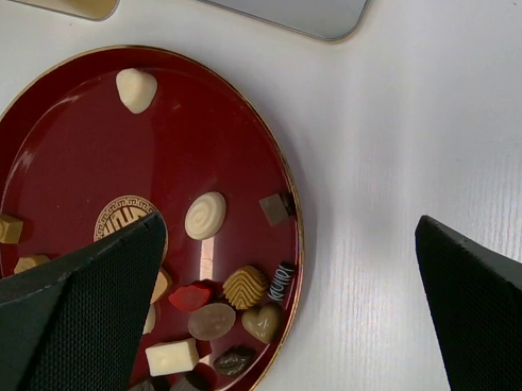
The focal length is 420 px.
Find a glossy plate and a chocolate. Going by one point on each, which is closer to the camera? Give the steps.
Glossy plate: pixel (66, 151), depth ≈ 35.7 cm
Chocolate: pixel (236, 360), depth ≈ 29.7 cm
Compare the depths: 29.7 < 35.7
Answer: chocolate
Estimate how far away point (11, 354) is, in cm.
7.0
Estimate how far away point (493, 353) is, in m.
0.092
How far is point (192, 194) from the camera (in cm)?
32.2
